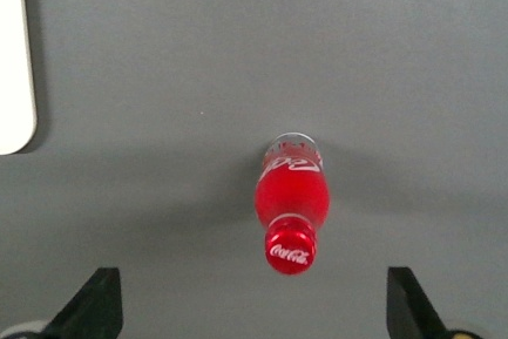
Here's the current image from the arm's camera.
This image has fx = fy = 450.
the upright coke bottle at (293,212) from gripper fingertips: 9.6 centimetres
